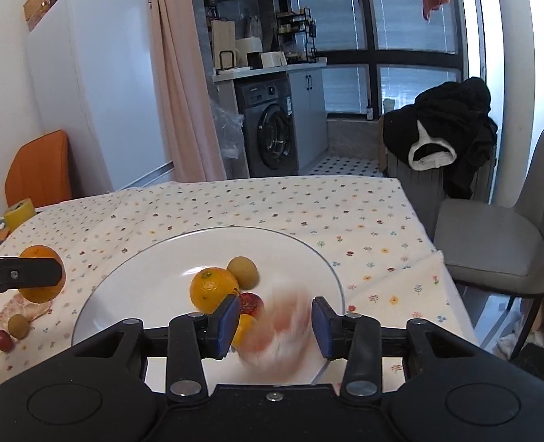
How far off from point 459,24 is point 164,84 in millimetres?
2237

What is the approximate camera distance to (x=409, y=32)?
6.386 feet

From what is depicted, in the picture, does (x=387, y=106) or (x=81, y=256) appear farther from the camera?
(x=387, y=106)

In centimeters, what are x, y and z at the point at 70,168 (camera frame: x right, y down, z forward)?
(-86.2, -23.1, 105.5)

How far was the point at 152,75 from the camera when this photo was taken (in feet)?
3.47

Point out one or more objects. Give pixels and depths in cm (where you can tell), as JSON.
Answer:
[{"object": "white plate", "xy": [138, 270], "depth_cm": 25.8}, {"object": "blurred fruit", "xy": [280, 327]}]

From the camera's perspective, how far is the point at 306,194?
42.4 cm

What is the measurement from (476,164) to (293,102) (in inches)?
58.89

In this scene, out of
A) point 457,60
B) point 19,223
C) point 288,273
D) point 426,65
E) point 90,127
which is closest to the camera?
point 288,273

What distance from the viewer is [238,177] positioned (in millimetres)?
1669

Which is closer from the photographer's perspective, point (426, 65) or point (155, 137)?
point (155, 137)

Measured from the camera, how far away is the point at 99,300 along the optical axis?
0.722 ft

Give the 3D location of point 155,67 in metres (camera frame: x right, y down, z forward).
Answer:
(-0.479, -0.633, 1.048)

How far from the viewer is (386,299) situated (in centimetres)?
22.0

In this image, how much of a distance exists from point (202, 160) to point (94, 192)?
50.2 cm

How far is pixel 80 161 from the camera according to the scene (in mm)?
1003

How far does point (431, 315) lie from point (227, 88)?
1552 mm

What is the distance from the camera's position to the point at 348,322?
0.10 meters
